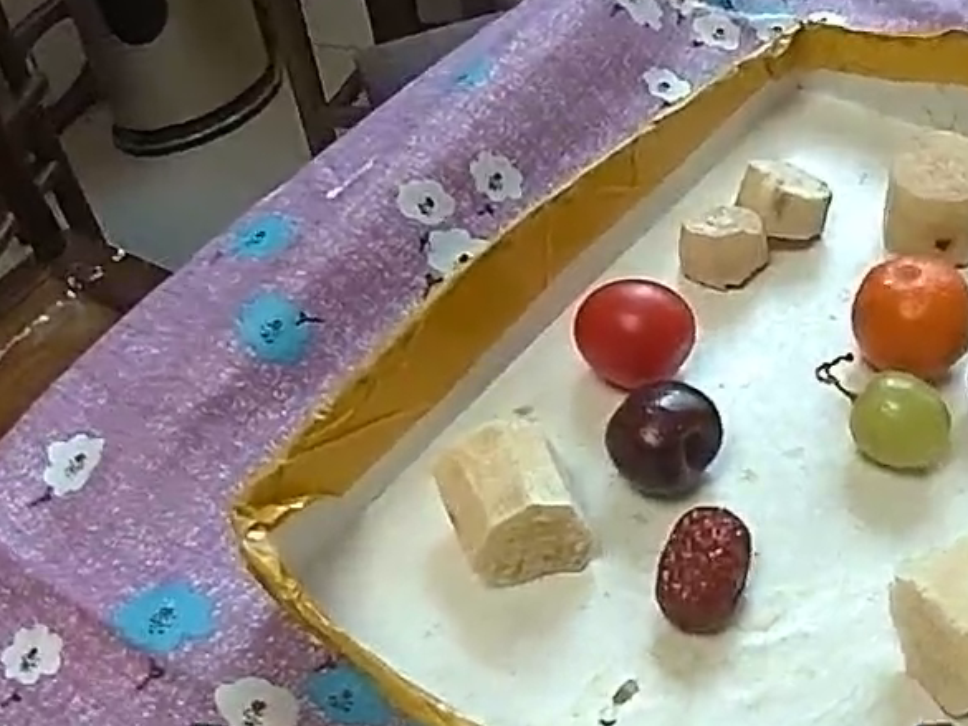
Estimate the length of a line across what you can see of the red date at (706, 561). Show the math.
Physical span ≈ 2.9 cm
Edge pixels: (680, 627), (727, 509)
Apparent span = sqrt((727 - 680)^2 + (627 - 509)^2) = 127 px
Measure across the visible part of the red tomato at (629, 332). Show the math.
Physical span ≈ 3.3 cm
Edge pixels: (576, 347), (692, 316)
Apparent span = sqrt((692 - 576)^2 + (347 - 316)^2) = 120 px
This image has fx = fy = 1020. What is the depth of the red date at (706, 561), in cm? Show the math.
Distance from the camera = focal length * physical span / apparent span = 1020 * 2.9 / 127 = 23.3 cm
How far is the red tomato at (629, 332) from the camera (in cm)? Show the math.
Distance from the camera = focal length * physical span / apparent span = 1020 * 3.3 / 120 = 28.1 cm
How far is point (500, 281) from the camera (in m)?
0.278
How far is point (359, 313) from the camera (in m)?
0.311
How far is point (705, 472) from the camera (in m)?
0.264
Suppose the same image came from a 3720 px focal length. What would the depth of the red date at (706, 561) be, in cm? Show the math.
Distance from the camera = focal length * physical span / apparent span = 3720 * 2.9 / 127 = 84.9 cm
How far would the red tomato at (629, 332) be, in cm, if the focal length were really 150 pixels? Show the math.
Distance from the camera = focal length * physical span / apparent span = 150 * 3.3 / 120 = 4.1 cm
